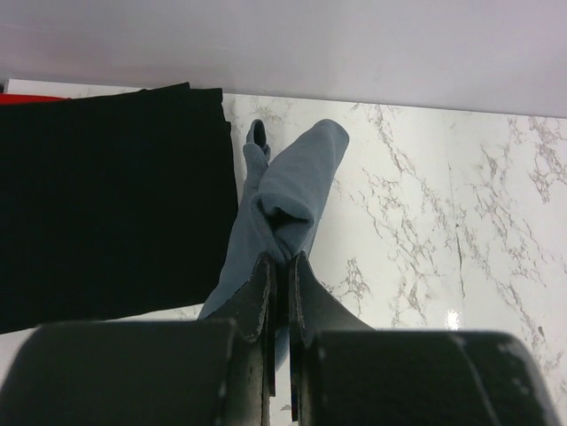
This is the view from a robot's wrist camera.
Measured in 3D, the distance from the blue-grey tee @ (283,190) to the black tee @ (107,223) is 0.263 meters.
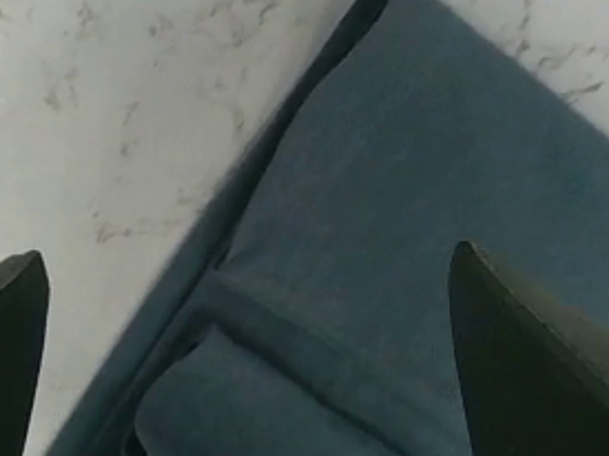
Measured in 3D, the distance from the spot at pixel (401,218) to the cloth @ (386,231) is 0.006 meters.
